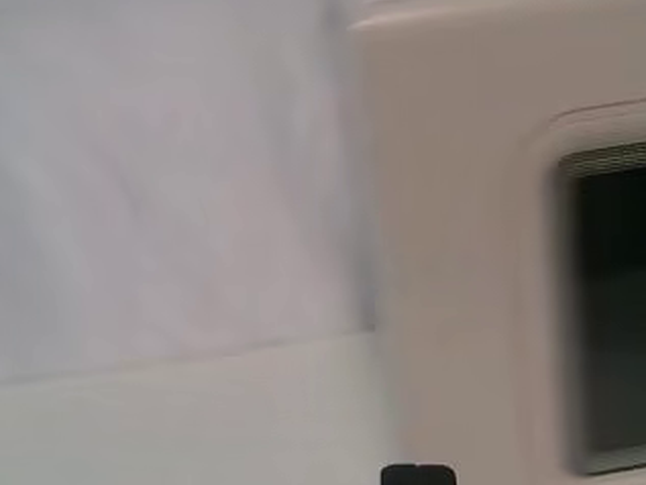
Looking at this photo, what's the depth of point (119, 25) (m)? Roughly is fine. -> Depth: 0.52 m.
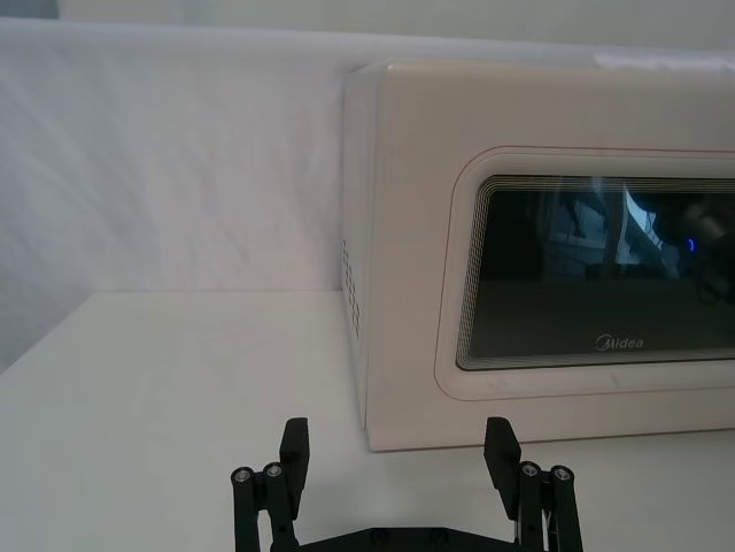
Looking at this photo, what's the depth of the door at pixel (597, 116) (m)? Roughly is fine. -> Depth: 0.23 m.
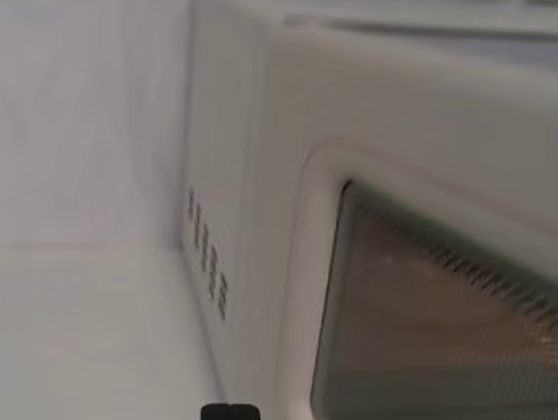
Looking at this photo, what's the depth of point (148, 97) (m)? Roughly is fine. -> Depth: 0.57 m.
